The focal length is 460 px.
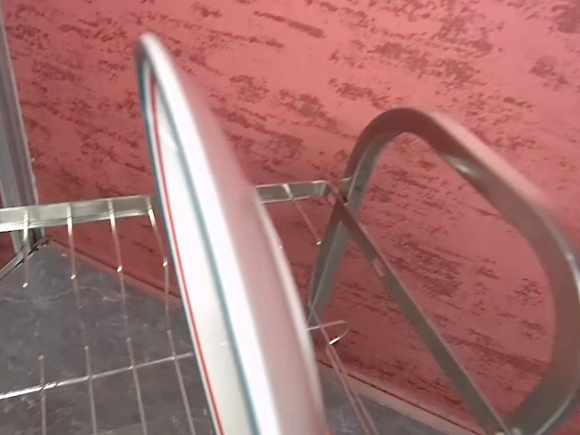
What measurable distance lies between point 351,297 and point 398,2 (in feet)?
0.982

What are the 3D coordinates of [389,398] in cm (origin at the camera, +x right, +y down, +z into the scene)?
(12.3, 21.8, 59.4)

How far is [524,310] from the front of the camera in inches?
19.06

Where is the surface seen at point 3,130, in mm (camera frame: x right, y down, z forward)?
(-378, -107, 563)

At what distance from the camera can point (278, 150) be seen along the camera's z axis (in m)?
0.477

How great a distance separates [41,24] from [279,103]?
0.946ft

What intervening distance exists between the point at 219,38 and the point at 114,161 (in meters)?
0.222

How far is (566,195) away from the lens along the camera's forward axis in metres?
0.415

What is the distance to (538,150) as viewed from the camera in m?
0.402

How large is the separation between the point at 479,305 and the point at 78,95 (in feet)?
1.640

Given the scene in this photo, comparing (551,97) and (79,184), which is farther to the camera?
(79,184)

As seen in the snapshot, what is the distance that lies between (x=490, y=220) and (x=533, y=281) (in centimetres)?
7.4

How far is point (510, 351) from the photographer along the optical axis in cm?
51.6

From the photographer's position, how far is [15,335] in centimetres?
53.9

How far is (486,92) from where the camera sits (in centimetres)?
39.0

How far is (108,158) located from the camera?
56.5 centimetres

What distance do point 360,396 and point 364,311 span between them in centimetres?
11.3

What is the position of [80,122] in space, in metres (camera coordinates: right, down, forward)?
(-0.264, -0.110, 0.549)

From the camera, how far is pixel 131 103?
50.7cm

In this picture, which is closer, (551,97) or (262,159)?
(551,97)

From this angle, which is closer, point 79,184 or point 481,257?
point 481,257

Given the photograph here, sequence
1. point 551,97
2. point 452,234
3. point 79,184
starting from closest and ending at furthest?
point 551,97 < point 452,234 < point 79,184

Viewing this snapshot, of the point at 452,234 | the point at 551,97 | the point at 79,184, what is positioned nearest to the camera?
the point at 551,97
